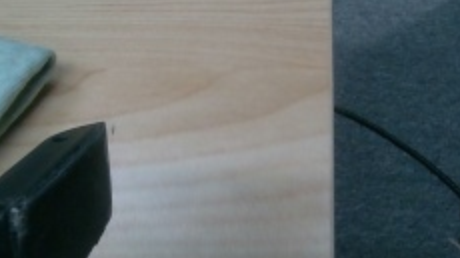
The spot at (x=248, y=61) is zero centimetres above the tabletop.
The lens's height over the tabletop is twelve centimetres.
